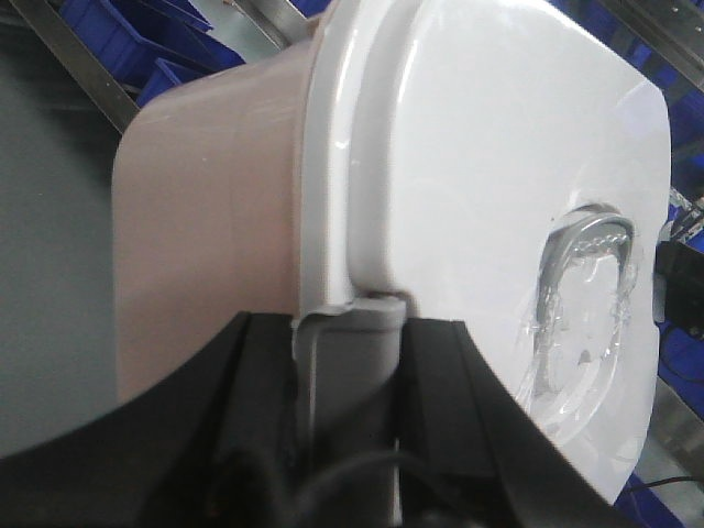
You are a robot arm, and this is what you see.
what is distance of the white bin near <221, 198> to the camera
Report lengths in m. A rough figure will do. Just the number.
=> 0.13
Which has the larger depth value, the spot at pixel <532, 191> or the spot at pixel <366, 257>?
=> spot at pixel <532, 191>
So how far away from us is the flat white lid near <495, 165> in this picture, in m? A rough figure will do. Just the number.
=> 0.15
what is distance of the spot at pixel <304, 384> to the camera
Report lengths in m. A rough figure will do. Just the number.
=> 0.10
